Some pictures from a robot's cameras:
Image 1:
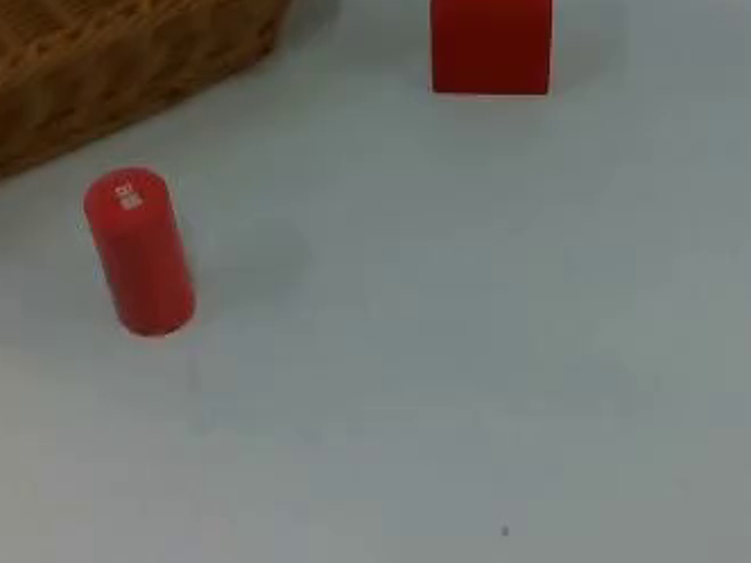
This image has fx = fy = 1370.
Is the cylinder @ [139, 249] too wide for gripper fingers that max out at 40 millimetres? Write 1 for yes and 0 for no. 0
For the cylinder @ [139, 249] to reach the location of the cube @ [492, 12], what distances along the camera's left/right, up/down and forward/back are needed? right 125 millimetres, up 100 millimetres, forward 82 millimetres
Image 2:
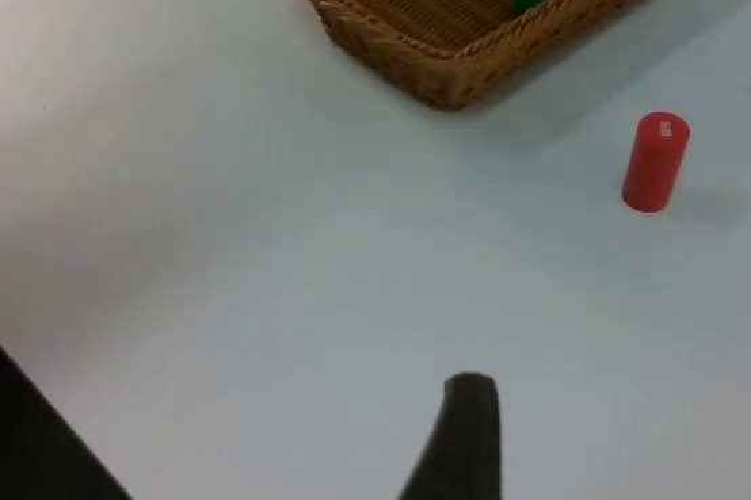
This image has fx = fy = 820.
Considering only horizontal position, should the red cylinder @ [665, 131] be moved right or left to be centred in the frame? left
